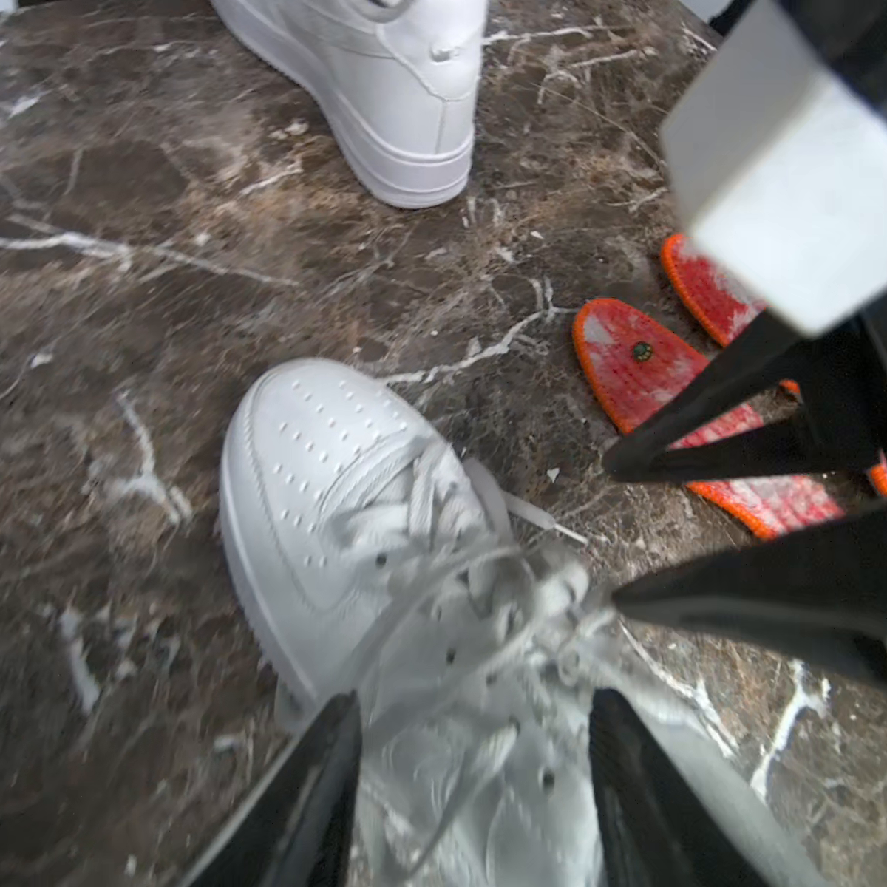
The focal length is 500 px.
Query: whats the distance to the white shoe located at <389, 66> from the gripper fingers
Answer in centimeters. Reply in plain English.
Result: From the fingertips, the distance to the white shoe located at <389, 66> comes to 28.3 centimeters.
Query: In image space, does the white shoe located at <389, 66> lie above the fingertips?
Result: Yes.
